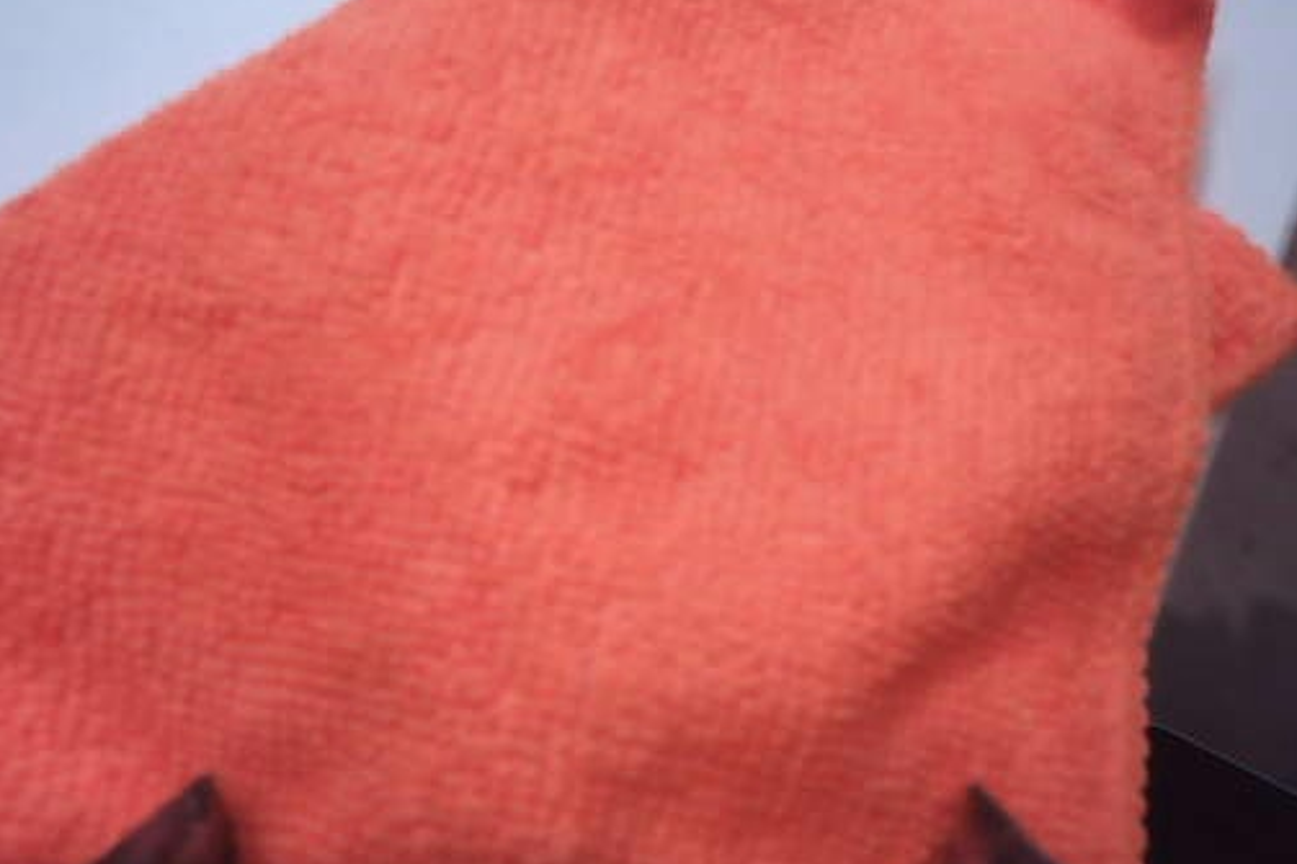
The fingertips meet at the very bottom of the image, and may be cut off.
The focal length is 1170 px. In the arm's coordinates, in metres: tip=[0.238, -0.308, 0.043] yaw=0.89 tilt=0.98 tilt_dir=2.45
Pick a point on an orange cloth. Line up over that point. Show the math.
Orange cloth: at (589, 434)
Going straight down, the gripper lands at: (585, 830)
Gap right in the picture ≈ -0.002 m
Gap up in the picture ≈ 0.032 m
Picture right, in the arm's axes = (cos(yaw), sin(yaw)) = (cos(0.89), sin(0.89)) = (0.629, 0.777)
Picture up, in the arm's axes = (-sin(yaw), cos(yaw)) = (-0.777, 0.629)
Move = gap right · picture right + gap up · picture up = -0.002 · (0.629, 0.777) + 0.032 · (-0.777, 0.629) = (-0.026, 0.019) m
Target = tip + move = (0.238, -0.308) + (-0.026, 0.019) = (0.212, -0.289) m
Distance to move = √((-0.026)² + 0.019²) = 0.032 m
Lined up before moving (within 0.02 m)? 0.032 ≥ 0.02, so no
